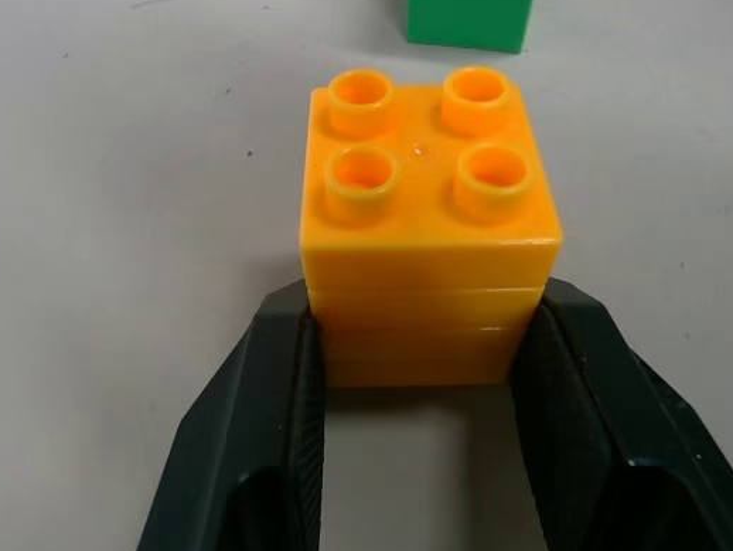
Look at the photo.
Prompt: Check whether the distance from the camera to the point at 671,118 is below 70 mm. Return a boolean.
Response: false

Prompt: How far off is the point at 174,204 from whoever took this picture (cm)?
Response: 12.1 cm

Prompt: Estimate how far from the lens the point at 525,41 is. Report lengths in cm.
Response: 15.4 cm

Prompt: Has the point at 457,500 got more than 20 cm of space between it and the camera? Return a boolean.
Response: false

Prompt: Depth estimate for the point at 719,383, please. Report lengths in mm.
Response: 91 mm

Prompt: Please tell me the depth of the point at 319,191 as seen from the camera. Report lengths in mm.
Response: 77 mm

